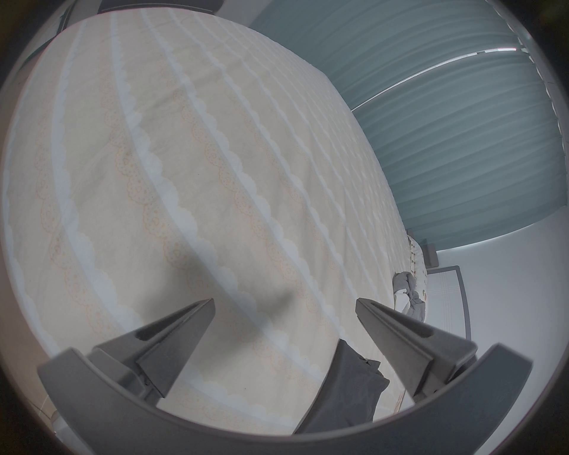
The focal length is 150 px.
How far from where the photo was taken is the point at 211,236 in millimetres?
121

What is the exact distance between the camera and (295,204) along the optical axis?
0.200 metres

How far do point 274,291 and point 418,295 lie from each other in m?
0.670

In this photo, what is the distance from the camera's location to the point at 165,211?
9.9 centimetres

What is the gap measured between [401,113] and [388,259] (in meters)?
1.329

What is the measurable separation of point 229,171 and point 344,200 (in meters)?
0.245

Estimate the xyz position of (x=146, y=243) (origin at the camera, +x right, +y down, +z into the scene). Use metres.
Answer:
(-0.097, 0.011, 0.086)

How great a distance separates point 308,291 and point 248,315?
0.082 m

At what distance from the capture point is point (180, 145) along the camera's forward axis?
115mm

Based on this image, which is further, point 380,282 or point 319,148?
point 380,282

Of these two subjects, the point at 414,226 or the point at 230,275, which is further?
the point at 414,226

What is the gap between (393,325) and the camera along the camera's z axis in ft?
0.169

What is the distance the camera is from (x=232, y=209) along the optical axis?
139 millimetres

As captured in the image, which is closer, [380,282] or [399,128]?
[380,282]

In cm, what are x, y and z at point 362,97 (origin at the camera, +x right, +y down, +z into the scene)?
(68.7, -113.8, 99.2)

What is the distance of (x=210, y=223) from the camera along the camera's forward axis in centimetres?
12.2

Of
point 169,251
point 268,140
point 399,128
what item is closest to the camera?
point 169,251

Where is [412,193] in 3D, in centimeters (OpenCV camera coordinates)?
(123.4, -32.7, 119.7)

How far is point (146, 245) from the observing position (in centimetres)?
8.5

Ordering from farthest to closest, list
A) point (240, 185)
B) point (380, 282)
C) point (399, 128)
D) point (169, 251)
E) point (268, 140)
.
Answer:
point (399, 128) → point (380, 282) → point (268, 140) → point (240, 185) → point (169, 251)

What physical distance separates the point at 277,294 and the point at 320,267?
3.14 inches

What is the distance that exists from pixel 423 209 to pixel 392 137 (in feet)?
2.506

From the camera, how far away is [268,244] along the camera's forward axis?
157 mm
